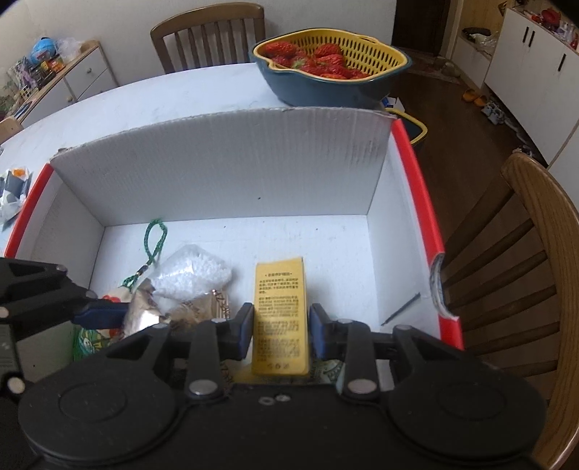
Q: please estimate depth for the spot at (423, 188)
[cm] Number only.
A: 11.6
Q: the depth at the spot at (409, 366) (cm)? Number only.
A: 6.4
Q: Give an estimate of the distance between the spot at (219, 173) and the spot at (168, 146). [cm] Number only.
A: 4.4
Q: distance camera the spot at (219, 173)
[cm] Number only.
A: 19.3
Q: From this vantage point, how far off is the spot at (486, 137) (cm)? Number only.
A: 136.0
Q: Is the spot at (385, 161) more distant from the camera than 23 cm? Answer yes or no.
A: No.
